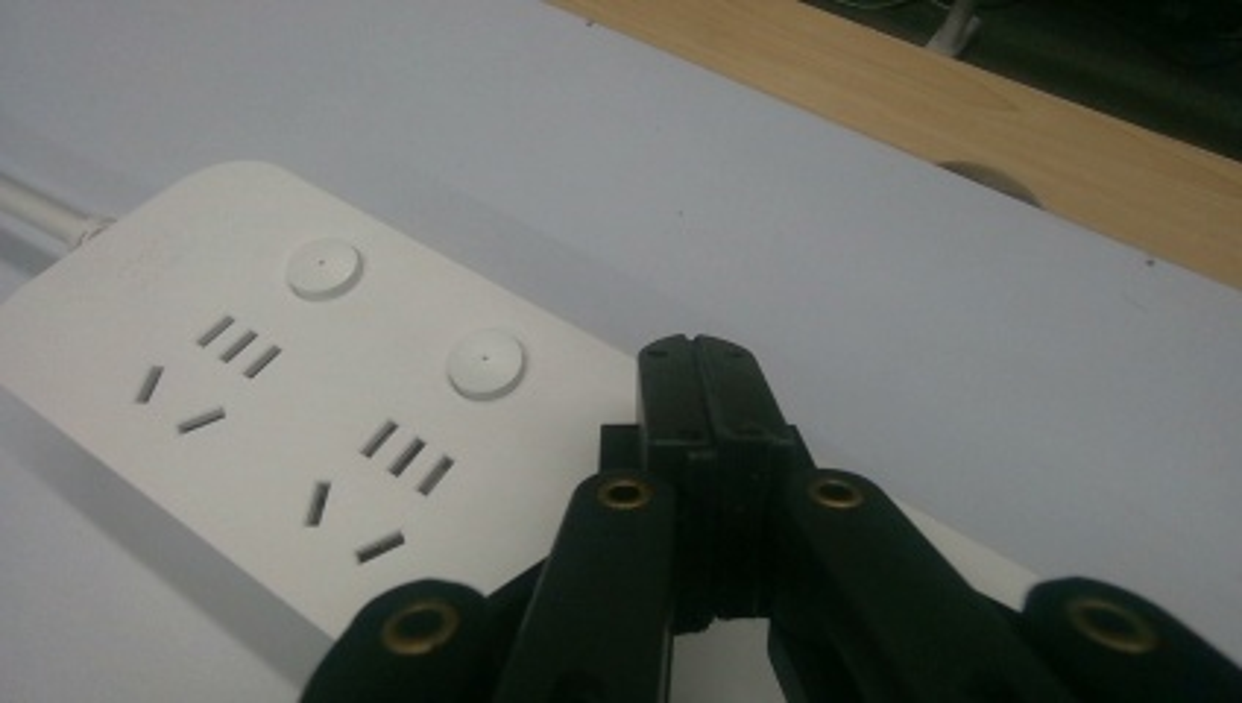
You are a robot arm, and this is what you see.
<question>To slide the white power strip toward the round button at (484, 361), which way do I push it, right or left, from the camera's view?</question>
<answer>right</answer>
<question>To touch the round button at (484, 361) and then the white power strip, should the gripper travel to the left or right?</question>
<answer>left</answer>
